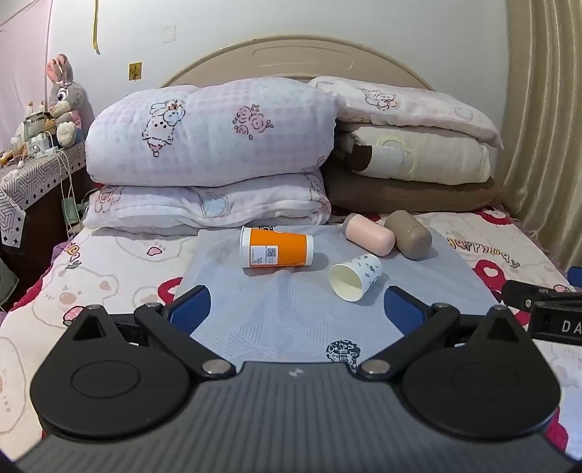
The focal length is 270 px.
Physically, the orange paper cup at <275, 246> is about 131 mm in length.
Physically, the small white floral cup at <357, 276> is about 92 mm in length.
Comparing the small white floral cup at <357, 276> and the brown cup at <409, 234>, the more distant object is the brown cup.
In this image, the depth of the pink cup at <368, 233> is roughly 551 mm.
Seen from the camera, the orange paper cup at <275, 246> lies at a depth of 481 mm.
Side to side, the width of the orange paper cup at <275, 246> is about 65 mm.
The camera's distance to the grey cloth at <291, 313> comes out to 411 mm.
